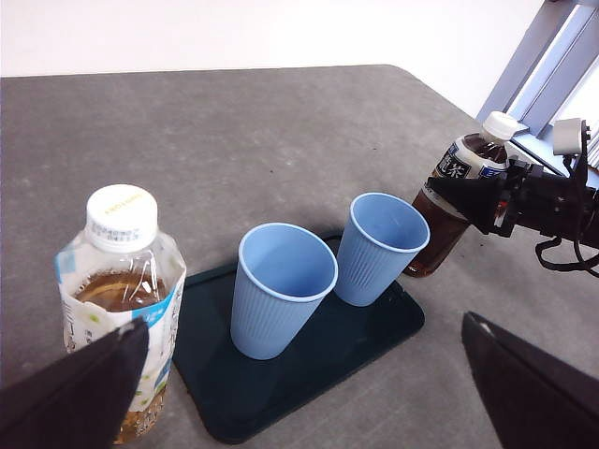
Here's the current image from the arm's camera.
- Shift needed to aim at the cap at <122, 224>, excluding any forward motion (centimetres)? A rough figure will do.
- Left: 8 centimeters, up: 0 centimeters
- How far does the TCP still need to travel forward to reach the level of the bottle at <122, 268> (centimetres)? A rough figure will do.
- 8 centimeters
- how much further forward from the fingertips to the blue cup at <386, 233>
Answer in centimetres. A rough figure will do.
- 33 centimeters
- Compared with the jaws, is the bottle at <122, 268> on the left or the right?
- Left
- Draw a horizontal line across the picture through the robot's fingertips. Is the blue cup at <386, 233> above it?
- Yes
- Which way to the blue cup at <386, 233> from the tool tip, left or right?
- Right
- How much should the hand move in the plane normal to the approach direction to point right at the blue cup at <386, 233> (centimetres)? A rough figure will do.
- Right: 9 centimeters, down: 10 centimeters
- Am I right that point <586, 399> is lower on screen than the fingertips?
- Yes
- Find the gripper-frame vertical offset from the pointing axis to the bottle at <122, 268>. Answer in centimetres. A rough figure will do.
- Down: 2 centimeters
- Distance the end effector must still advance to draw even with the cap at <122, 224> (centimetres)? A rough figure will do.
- 7 centimeters
